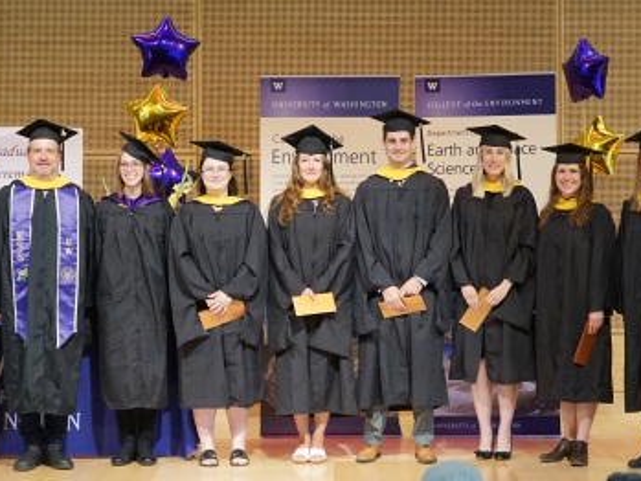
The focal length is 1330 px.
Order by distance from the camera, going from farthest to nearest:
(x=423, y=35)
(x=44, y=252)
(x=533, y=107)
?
(x=423, y=35) → (x=533, y=107) → (x=44, y=252)

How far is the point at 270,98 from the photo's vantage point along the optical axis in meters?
7.74

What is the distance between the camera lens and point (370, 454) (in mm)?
6485

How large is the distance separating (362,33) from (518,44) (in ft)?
3.44

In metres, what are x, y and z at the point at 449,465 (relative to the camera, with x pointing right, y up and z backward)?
(0.27, -0.48, -2.82)

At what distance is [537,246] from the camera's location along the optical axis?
658cm

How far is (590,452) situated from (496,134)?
5.57 ft

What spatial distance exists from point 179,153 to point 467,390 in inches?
103

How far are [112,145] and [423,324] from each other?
10.7ft

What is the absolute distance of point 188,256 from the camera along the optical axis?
6.45 metres

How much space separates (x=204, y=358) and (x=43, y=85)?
128 inches

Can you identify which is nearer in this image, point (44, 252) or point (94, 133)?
point (44, 252)

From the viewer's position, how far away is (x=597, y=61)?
7317 mm

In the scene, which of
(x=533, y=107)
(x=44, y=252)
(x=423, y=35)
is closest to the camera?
(x=44, y=252)

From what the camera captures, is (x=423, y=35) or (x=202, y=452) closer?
(x=202, y=452)

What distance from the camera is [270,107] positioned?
7.74 meters

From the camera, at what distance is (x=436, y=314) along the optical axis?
649 centimetres

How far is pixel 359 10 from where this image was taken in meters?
8.94

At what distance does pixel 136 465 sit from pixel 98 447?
0.31 metres

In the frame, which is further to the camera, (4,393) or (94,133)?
(94,133)

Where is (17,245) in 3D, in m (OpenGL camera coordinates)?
(-1.46, -0.02, -6.36)

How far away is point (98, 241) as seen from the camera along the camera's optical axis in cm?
652

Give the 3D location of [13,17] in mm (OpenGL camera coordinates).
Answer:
(-2063, 1501, -8884)
